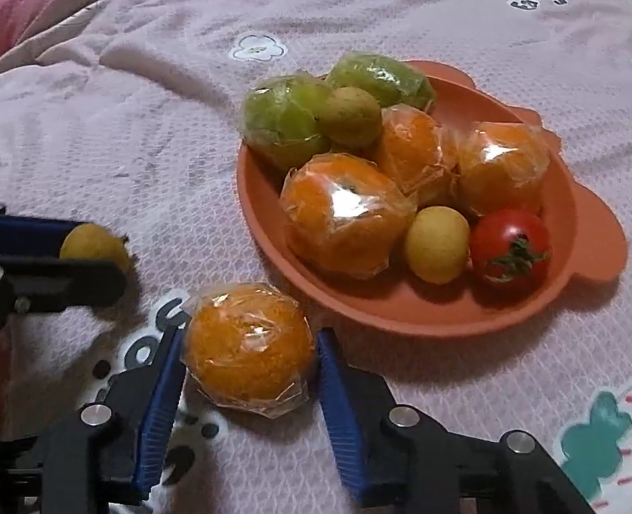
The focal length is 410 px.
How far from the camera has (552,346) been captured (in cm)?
11.6

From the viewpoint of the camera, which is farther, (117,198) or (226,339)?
(117,198)

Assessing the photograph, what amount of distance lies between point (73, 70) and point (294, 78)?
0.223 metres

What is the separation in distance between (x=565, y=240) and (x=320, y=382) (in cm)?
9.6

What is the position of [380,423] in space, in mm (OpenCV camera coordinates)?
(15, 36, 82)

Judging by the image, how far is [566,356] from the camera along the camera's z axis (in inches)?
4.44

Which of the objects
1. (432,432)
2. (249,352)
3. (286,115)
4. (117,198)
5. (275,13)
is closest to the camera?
(432,432)

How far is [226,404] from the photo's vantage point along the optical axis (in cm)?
10.5

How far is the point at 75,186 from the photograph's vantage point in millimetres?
171

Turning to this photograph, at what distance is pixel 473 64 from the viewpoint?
0.682 ft

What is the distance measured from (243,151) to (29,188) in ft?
0.390

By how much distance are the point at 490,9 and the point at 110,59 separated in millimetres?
297

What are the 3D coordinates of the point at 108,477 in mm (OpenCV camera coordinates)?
(-37, 42, 60)

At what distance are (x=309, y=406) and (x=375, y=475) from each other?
0.174 feet

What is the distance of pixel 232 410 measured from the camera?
0.400 feet

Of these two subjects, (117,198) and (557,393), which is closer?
(557,393)

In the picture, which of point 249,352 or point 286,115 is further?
point 286,115

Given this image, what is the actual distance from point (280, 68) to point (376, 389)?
0.623ft

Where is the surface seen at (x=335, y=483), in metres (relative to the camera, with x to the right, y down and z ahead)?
(0.008, 0.067, 0.106)

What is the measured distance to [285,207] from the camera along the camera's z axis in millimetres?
132

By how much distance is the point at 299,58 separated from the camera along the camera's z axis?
220 mm

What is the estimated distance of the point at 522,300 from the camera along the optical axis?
11.5 centimetres

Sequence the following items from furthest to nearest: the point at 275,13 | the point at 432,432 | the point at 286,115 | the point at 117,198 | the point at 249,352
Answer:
1. the point at 275,13
2. the point at 117,198
3. the point at 286,115
4. the point at 249,352
5. the point at 432,432
